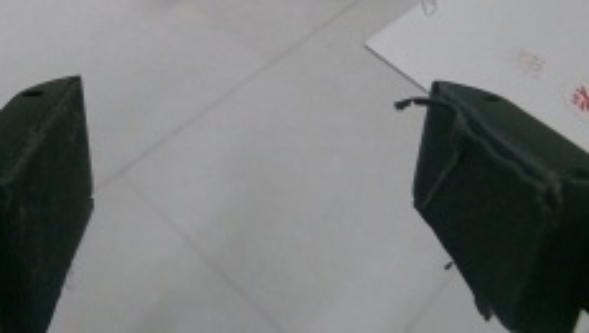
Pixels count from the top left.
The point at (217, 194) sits 16.6 centimeters from the camera.
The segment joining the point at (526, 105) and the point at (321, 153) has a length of 8.3 centimeters.
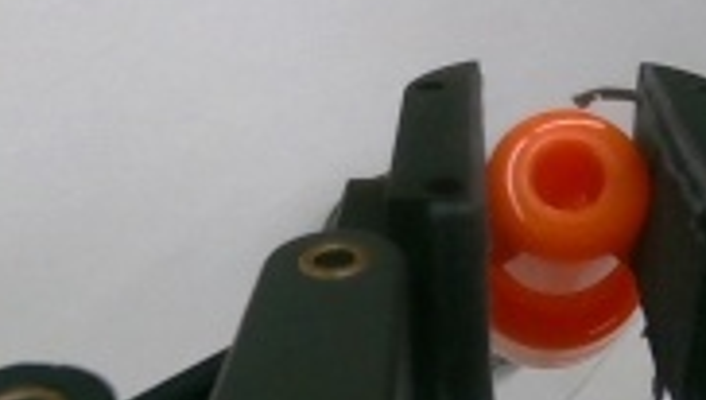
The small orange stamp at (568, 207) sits 10.2 centimeters from the camera.
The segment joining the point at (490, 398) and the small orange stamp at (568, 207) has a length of 2.8 centimeters.
